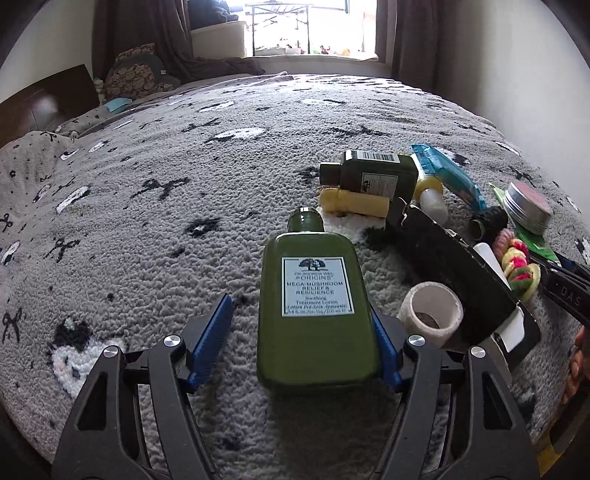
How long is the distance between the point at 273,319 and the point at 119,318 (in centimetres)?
11.4

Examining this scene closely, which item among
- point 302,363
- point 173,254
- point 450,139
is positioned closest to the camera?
point 302,363

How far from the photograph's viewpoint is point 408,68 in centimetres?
113.0

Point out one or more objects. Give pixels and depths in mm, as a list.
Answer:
- small green bottle (372, 175): 170 mm
- bed (147, 222): 180 mm
- tape roll (431, 312): 110 mm
- yellow tube (354, 200): 174 mm
- black carton (464, 281): 93 mm

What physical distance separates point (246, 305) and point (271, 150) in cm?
20.2

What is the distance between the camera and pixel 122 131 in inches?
18.38

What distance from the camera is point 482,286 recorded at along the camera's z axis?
0.275 ft

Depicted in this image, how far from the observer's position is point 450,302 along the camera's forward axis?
0.097 m

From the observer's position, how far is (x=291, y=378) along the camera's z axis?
68 mm

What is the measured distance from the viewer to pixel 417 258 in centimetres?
12.5

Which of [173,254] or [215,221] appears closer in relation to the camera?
[173,254]

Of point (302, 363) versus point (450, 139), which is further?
point (450, 139)

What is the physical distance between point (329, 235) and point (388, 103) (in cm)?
52.4

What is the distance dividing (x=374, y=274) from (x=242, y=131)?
0.981ft

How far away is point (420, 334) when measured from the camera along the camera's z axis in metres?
0.087

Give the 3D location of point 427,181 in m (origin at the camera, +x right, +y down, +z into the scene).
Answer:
(0.116, -0.050, 0.172)

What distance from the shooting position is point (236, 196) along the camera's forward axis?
7.85 inches

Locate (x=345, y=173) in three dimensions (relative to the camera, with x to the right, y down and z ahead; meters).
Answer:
(0.040, -0.051, 0.174)
